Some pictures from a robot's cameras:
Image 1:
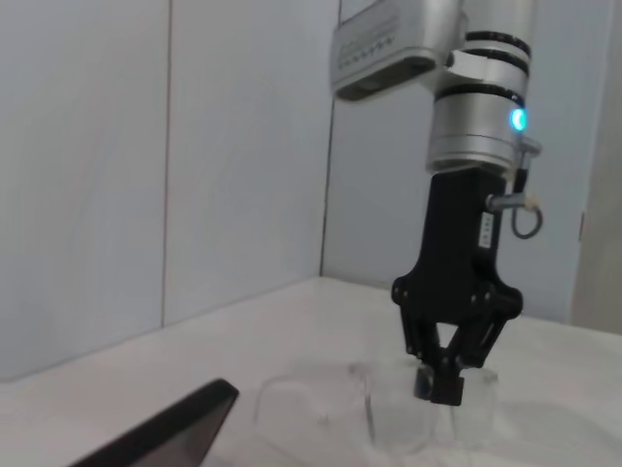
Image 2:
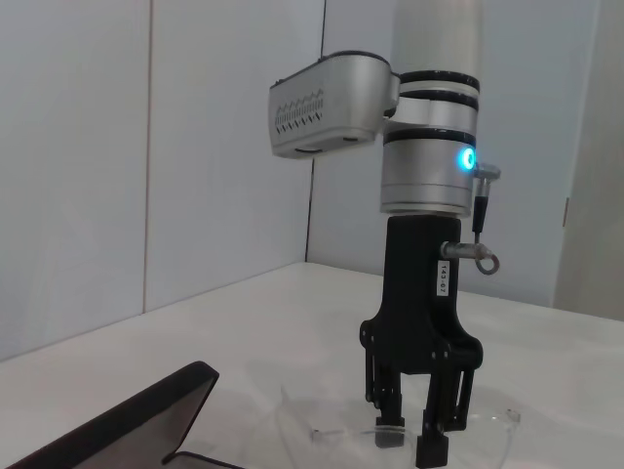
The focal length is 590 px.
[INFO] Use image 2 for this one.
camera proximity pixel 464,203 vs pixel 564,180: pixel 464,203
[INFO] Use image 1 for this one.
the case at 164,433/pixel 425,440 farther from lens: pixel 425,440
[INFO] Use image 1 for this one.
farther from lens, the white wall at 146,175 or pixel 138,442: white wall at 146,175
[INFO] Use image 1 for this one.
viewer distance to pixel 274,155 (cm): 83.8
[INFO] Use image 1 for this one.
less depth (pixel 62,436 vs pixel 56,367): pixel 62,436
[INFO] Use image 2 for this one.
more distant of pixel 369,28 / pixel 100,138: pixel 369,28
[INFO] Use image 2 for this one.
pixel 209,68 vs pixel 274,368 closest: pixel 274,368
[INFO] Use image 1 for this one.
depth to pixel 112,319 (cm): 62.1
